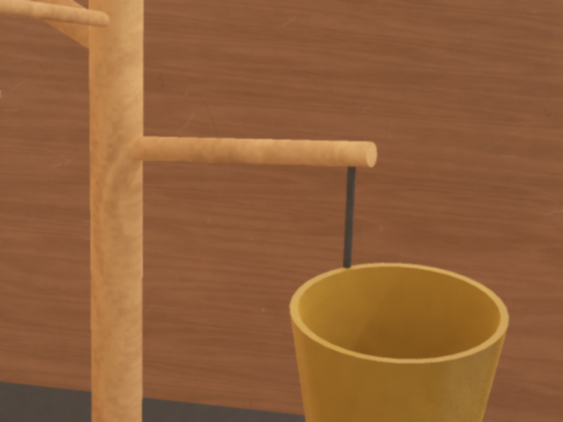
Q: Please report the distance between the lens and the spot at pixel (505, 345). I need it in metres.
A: 1.35 m
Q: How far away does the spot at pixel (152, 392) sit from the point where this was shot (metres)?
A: 1.41 m
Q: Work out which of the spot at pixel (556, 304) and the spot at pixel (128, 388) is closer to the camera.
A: the spot at pixel (128, 388)
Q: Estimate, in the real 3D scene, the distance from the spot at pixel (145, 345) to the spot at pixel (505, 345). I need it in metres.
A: 0.23 m
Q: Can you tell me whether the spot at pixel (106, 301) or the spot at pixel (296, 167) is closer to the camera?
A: the spot at pixel (106, 301)
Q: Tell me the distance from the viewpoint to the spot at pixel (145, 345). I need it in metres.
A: 1.40 m
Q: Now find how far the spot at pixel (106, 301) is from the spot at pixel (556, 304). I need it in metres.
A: 0.50 m
